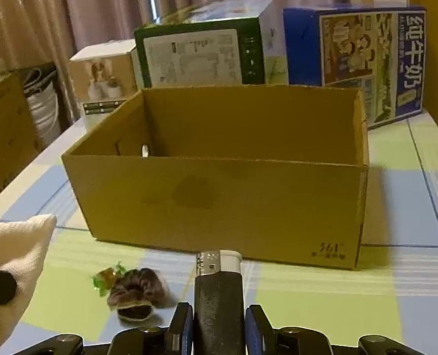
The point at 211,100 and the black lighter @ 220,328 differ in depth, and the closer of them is the black lighter @ 220,328.
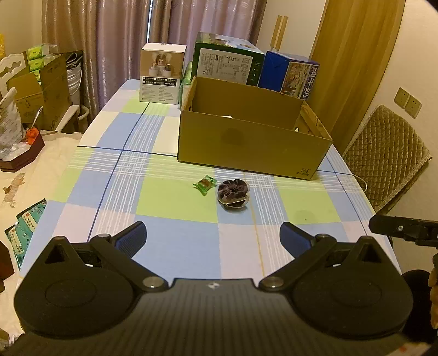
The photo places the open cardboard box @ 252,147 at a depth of 42cm.
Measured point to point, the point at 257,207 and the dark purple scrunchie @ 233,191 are 6cm apart.
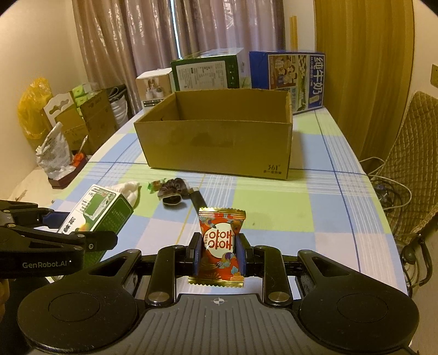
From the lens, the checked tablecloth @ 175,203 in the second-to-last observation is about 38cm away.
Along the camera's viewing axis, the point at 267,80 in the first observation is 58cm out.
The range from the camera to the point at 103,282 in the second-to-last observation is 5cm.
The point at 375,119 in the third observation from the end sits 66cm from the camera.
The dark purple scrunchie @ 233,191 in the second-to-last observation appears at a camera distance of 39cm.
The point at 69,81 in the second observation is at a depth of 109cm.
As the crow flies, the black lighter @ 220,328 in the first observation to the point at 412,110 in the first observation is 72cm.
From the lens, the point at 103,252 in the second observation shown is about 7cm away.
